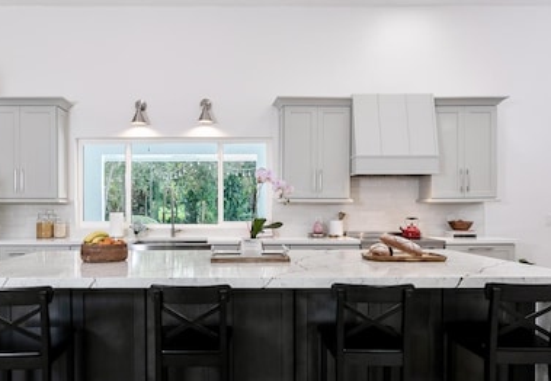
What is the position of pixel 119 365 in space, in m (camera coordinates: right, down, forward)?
(-0.86, 0.97, 2.54)

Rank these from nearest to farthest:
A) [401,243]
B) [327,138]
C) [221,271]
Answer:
[221,271] < [401,243] < [327,138]

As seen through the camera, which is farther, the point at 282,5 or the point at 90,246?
the point at 282,5

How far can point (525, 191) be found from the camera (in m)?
6.35

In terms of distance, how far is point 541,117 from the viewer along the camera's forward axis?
6.40 m

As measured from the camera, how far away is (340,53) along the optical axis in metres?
6.12

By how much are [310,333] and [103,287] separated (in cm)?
118

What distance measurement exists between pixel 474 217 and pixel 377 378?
3.96 metres

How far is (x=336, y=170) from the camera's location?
5.64 meters

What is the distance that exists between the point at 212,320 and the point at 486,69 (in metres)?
5.19

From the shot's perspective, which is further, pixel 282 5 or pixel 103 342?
pixel 282 5

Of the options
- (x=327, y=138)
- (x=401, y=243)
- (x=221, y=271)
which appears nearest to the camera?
(x=221, y=271)

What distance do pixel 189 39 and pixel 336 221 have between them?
9.03 ft

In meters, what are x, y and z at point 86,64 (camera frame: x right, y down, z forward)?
(-2.25, -1.49, 5.69)

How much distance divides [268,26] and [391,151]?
209cm

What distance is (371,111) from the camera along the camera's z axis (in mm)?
5666

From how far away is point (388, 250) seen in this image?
3023 mm

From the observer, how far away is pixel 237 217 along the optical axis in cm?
591

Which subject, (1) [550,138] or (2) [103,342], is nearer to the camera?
(2) [103,342]

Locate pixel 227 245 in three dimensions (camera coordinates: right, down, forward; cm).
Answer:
(-54, 61, 534)

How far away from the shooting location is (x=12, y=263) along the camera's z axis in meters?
2.64

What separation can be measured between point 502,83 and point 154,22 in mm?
4205

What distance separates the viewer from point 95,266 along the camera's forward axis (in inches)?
103
